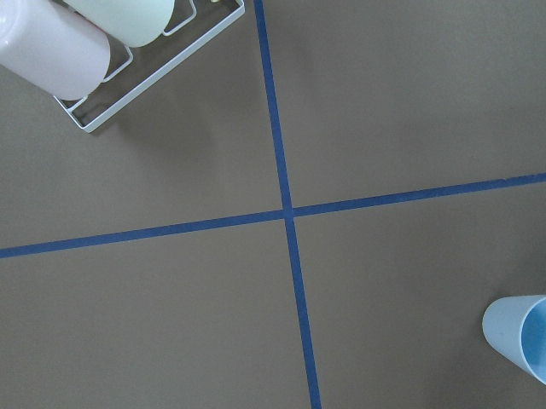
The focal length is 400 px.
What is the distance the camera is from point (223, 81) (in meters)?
0.44

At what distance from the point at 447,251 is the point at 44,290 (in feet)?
1.40

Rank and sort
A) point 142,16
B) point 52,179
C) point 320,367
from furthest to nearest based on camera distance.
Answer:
1. point 52,179
2. point 320,367
3. point 142,16

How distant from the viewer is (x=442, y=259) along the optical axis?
415 millimetres

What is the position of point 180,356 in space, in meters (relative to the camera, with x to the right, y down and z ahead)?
(-0.096, 0.154, 0.408)

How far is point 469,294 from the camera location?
16.16 inches

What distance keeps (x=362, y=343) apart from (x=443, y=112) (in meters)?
0.26

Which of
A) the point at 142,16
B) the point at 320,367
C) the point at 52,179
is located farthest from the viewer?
the point at 52,179

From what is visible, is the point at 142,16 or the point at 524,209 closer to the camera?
the point at 142,16

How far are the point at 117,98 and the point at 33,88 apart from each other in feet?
0.32

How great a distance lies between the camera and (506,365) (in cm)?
40.2

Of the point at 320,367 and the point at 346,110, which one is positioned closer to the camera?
the point at 320,367

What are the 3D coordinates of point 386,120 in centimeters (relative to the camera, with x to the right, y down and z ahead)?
(12.4, -9.4, 43.4)

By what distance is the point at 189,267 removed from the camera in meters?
0.42

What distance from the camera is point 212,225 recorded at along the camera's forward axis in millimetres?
424

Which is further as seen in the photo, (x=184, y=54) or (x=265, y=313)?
(x=184, y=54)

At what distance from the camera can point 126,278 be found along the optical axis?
0.42m

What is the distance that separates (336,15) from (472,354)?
15.47 inches

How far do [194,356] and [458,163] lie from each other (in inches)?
13.59

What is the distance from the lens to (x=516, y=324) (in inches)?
13.07

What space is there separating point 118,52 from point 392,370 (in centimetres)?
45.1

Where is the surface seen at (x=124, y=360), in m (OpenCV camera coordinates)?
(-0.153, 0.159, 0.408)

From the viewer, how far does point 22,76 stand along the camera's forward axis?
32.1 cm
